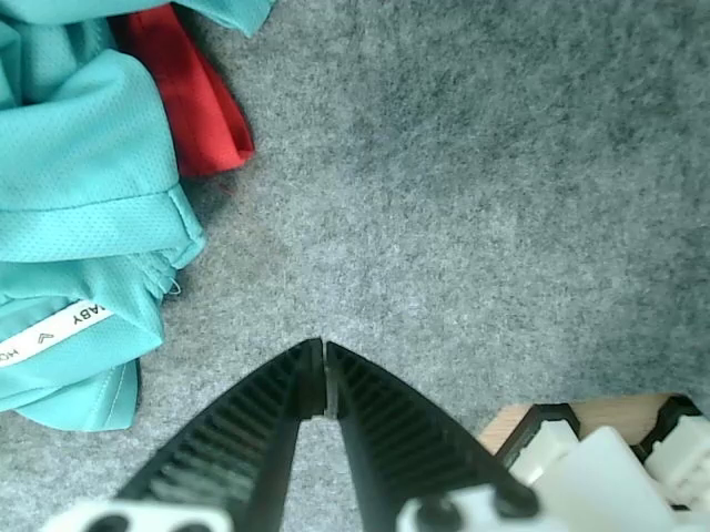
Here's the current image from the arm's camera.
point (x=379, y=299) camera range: 19.1 centimetres
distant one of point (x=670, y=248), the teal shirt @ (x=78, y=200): point (x=670, y=248)
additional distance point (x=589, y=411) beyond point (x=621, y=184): 3.6 centimetres
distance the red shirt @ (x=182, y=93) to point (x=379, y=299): 9.8 centimetres
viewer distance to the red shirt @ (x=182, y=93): 15.5 centimetres
